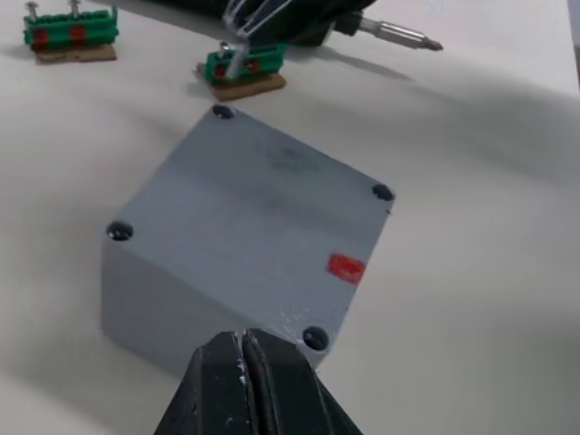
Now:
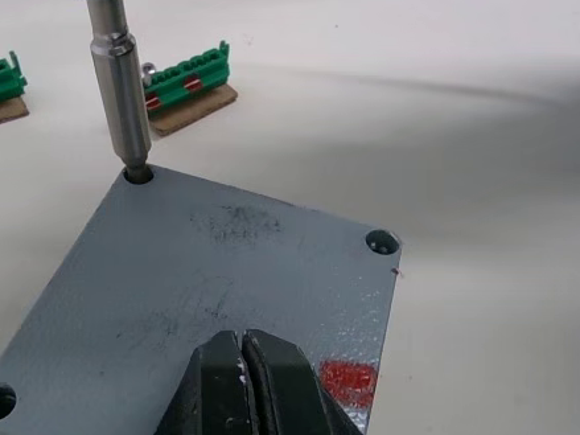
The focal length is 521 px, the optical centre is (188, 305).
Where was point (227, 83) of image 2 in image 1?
[279, 73]
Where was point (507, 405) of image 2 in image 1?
[444, 349]
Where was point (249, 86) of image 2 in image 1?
[294, 79]
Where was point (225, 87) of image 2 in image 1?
[277, 75]
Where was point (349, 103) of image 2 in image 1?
[374, 110]
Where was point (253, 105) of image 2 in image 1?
[296, 94]
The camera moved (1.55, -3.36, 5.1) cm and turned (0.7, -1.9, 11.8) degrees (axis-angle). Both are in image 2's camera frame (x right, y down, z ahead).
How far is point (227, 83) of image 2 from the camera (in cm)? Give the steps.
Match in image 1: (279, 73)
Lens distortion: small
Corrected for the turn = (279, 73) rotated by (-0.7, 1.9, -11.8) degrees = (247, 64)
Disparity in x = 247 − 227 = 20 px
Pixels from centre = 247 − 188 = 59 px
Depth = (focal length × move right − pixels from centre × move ahead) / disparity = (521 × 1.55 − 59 × 5.1) / 20 = (807.55 − 300.9) / 20 = 506.65 / 20 = 25.3 cm
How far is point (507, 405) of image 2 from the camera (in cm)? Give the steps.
Match in image 1: (444, 349)
Lens distortion: too large to triangulate
Depth ≈ 16.2 cm
